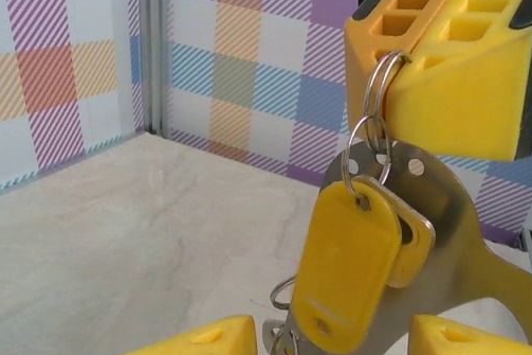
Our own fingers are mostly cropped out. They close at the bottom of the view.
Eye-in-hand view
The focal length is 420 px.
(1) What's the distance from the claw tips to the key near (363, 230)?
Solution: About 0.025 m.
